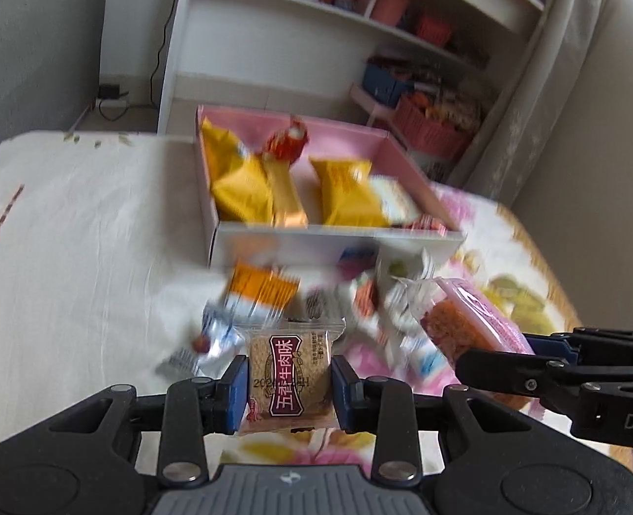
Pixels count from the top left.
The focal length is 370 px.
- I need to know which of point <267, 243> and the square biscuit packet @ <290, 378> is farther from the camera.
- Point <267, 243>.
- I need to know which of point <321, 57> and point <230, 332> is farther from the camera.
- Point <321, 57>.
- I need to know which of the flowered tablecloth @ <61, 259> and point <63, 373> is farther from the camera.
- The flowered tablecloth @ <61, 259>.
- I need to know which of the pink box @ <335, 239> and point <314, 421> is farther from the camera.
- The pink box @ <335, 239>.
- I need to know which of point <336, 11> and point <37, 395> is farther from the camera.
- Point <336, 11>.
